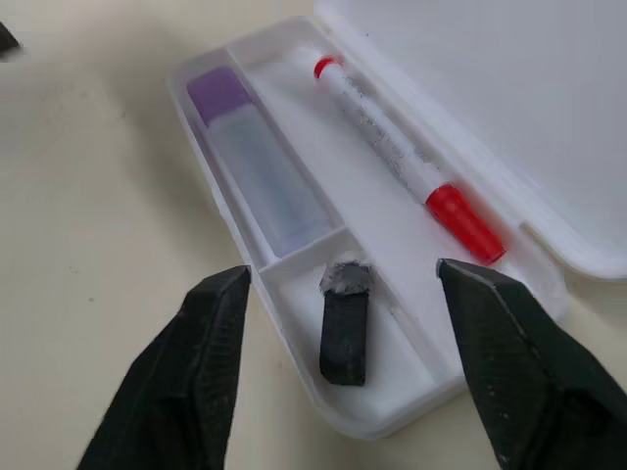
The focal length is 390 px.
### Which is nearer to the camera, would you say: the surface at (280, 43) or the surface at (273, 234)?
The surface at (273, 234)

### Which is further into the scene, the surface at (308, 398) or the surface at (386, 264)?
The surface at (386, 264)

### how far away is the surface at (204, 236) from the camera in this shot
16.7 centimetres

### Is the surface at (323, 197) nearer than 30 centimetres to the camera or not? (yes/no)
Yes

### Distance of the surface at (308, 398) relative to the surface at (386, 264)?
5.6 centimetres

### Find the real distance, not the image one, between the surface at (323, 197) and the surface at (595, 291).
10.5 centimetres

### Based on this photo, what's the distance between the surface at (273, 234) and the surface at (280, 43)?
12.2 centimetres

### The surface at (595, 291) is how far from the camera?
13.2 centimetres

